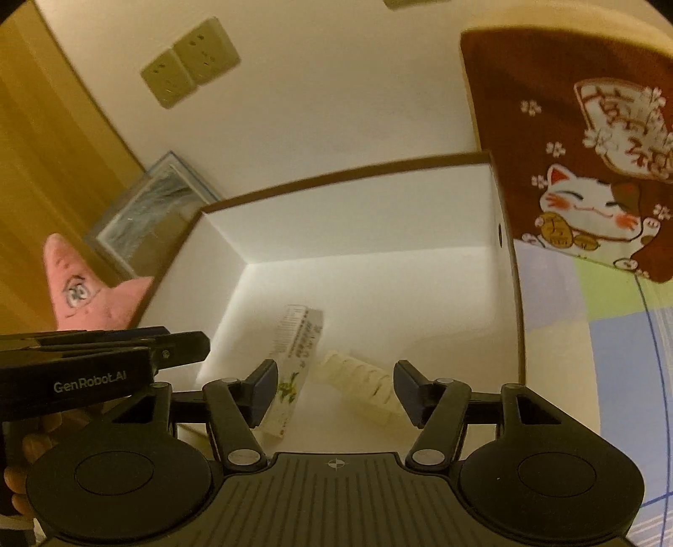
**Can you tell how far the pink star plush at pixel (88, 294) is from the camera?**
Around 335 mm.

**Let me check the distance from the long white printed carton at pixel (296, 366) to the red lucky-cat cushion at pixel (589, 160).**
Around 317 mm.

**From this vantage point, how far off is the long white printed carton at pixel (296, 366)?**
Around 286 mm.

